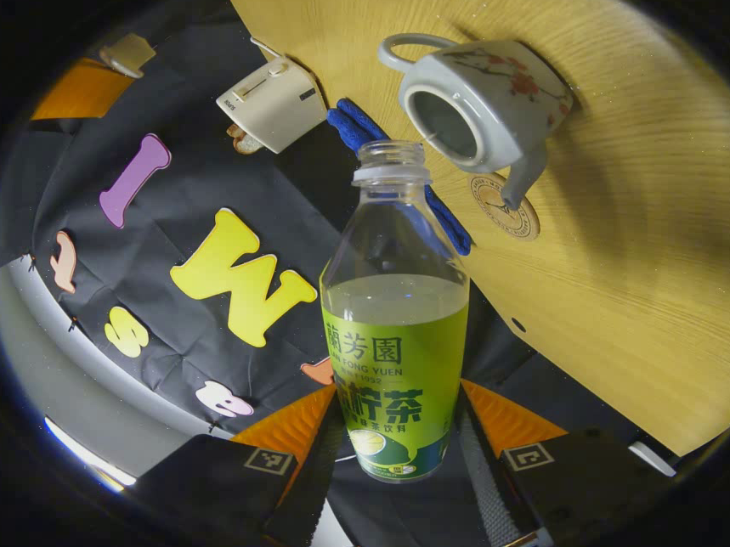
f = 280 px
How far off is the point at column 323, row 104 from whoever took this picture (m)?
0.460

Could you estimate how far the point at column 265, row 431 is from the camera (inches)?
3.3

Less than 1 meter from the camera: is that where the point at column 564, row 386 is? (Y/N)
Y.

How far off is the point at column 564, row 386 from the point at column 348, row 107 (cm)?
99.8

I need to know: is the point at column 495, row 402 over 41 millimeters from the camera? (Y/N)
Y.

